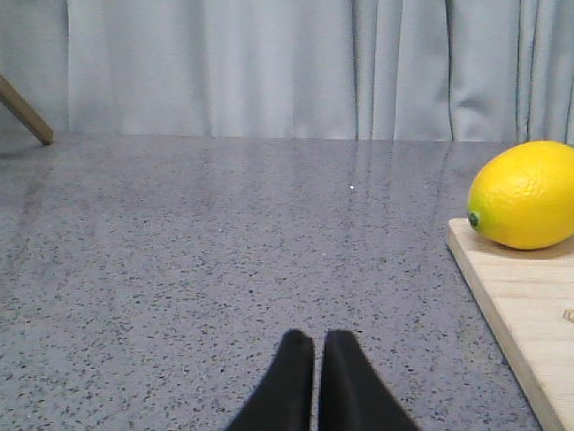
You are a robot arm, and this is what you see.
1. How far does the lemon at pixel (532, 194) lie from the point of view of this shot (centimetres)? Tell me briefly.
It's roughly 32.8 cm from the lens.
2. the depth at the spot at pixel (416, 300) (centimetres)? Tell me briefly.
Around 33.4 cm.
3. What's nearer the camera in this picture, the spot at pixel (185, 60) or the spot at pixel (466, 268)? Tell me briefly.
I'd say the spot at pixel (466, 268).
